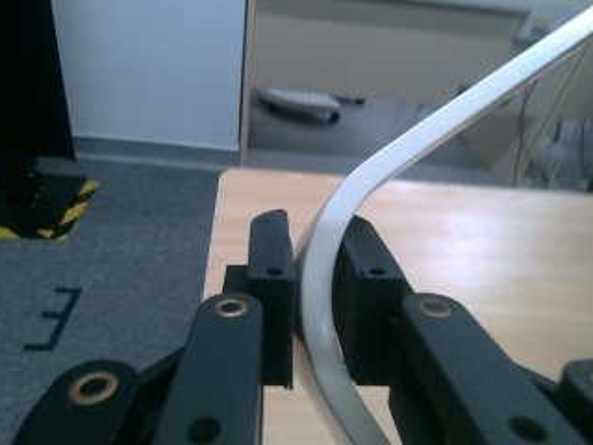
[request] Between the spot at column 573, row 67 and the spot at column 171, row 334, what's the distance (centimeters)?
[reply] 163
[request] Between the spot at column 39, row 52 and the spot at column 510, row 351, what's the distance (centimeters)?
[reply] 129
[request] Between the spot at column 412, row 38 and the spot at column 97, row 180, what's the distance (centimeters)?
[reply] 123
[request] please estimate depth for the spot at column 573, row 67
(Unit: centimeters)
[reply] 151
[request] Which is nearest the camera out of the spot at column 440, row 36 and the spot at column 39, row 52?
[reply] spot at column 39, row 52
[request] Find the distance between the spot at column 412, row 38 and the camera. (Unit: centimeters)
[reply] 140
